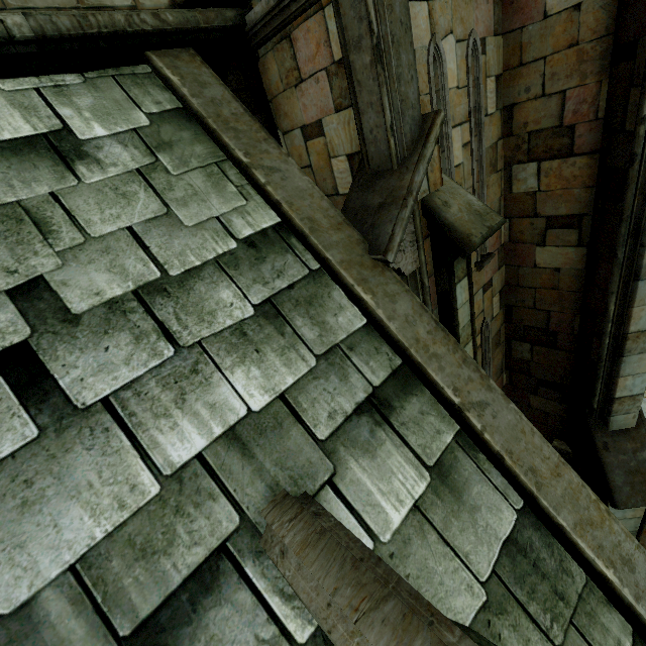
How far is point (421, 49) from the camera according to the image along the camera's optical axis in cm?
356

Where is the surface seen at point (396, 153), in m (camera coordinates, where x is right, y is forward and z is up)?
(0.77, 3.41, 1.79)

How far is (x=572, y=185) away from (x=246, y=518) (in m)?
6.20

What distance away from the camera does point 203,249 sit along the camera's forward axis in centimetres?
287

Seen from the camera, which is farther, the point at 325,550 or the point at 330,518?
the point at 330,518

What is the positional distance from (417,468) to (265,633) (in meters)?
1.51

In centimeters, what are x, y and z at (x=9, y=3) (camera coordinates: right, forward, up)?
(-263, 271, 268)

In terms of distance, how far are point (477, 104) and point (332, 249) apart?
135 inches

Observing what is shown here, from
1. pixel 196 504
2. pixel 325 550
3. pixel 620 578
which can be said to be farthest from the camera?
pixel 620 578

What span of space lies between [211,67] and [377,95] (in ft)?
7.39

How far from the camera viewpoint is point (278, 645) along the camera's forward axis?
1.96 metres

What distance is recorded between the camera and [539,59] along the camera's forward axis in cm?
450

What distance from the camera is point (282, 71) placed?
4172 mm

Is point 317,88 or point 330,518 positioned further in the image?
point 317,88

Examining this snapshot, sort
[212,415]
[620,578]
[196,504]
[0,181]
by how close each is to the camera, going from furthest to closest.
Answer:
[620,578], [0,181], [212,415], [196,504]

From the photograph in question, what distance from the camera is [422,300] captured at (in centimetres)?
395

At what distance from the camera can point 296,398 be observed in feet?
8.54

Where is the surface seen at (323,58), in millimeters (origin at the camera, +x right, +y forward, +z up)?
(6, 3680, 3018)

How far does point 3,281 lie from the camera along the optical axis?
2.25 m

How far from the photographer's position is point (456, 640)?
1.48 m

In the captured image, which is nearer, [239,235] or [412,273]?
[239,235]

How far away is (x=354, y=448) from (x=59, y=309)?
95.5 inches

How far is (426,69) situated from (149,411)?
14.7ft
